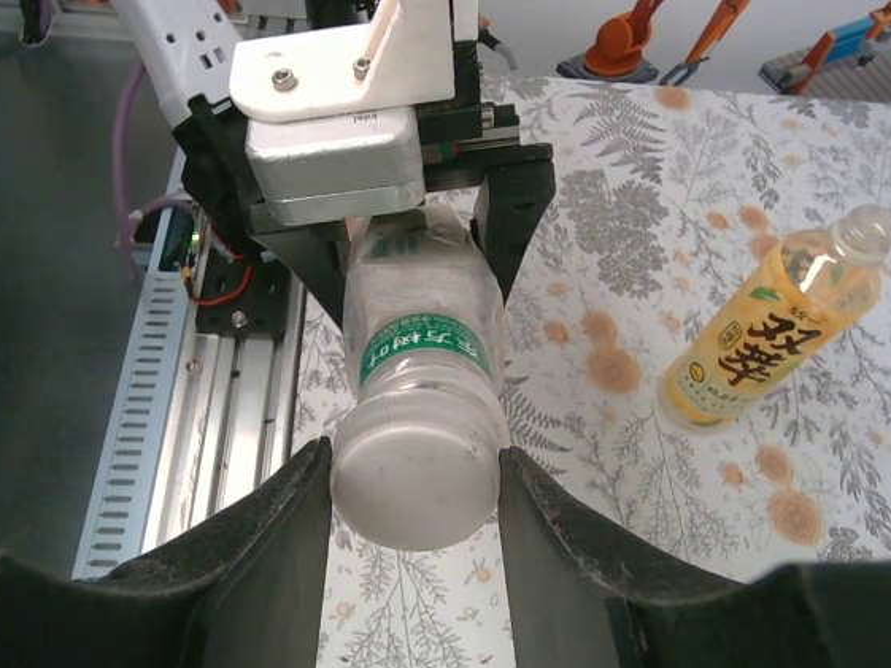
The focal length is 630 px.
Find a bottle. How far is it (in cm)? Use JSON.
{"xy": [813, 284], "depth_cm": 34.1}
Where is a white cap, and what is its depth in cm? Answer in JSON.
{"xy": [415, 451], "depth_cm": 13.8}
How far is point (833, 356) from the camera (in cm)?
54.0
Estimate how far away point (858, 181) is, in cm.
64.8
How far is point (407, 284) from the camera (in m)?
0.203
